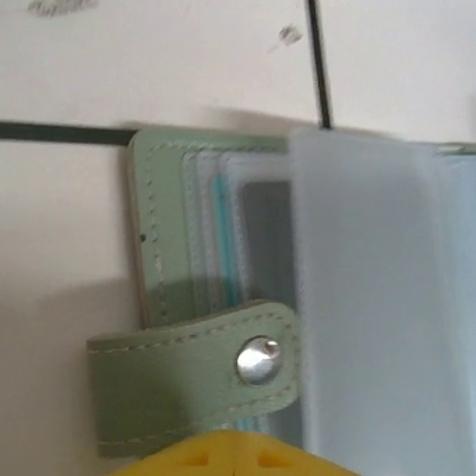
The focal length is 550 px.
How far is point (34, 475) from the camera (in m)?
0.100
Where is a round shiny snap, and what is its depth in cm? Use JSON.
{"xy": [258, 362], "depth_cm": 10.4}
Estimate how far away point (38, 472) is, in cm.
10.1
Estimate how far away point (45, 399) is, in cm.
10.3
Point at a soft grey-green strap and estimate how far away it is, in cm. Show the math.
Position in the image: (168, 385)
Opposite edges: (94, 401), (300, 356)
Size in the image = sqrt((300 - 94)^2 + (401 - 356)^2) = 211 px
Physical size ≈ 4.0 cm
Distance = focal length * physical size / size in the image = 550 * 4.0 / 211 = 10.4 cm
